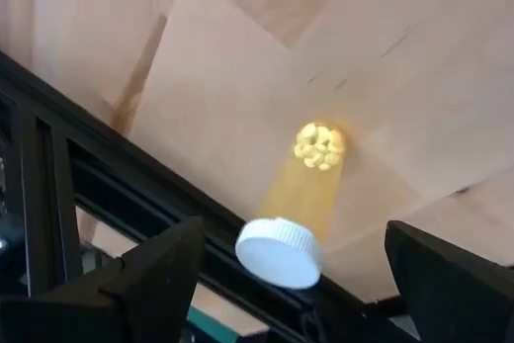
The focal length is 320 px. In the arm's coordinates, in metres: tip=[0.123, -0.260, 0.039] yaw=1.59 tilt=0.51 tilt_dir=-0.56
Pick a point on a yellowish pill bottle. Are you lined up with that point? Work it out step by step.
Yellowish pill bottle: at (297, 198)
Going straight down, the gripper lands at: (299, 236)
Offset right in the image ≈ -0.003 m
Offset up in the image ≈ 0.011 m
Image right, in the arm's axes = (cos(yaw), sin(yaw)) = (cos(1.59), sin(1.59)) = (-0.019, 1.000)
Image up, in the arm's axes = (-sin(yaw), cos(yaw)) = (-1.000, -0.019)
Move = offset right × image right + offset up × image up = -0.003 × (-0.019, 1.000) + 0.011 × (-1.000, -0.019) = (-0.011, -0.003) m
Goal = tip + move = (0.123, -0.260) + (-0.011, -0.003) = (0.112, -0.263) m
Length of the move = √((-0.011)² + (-0.003)²) = 0.011 m
Lined up (within 0.02 m)? 0.011 < 0.02, so yes
